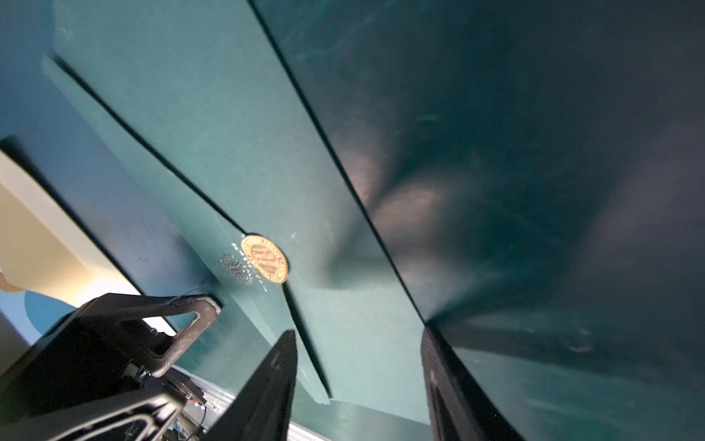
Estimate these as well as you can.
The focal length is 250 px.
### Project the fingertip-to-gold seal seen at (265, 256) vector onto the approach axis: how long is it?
28 mm.

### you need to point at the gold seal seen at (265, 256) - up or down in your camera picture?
Up.

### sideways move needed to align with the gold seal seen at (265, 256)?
Left: 41 mm.

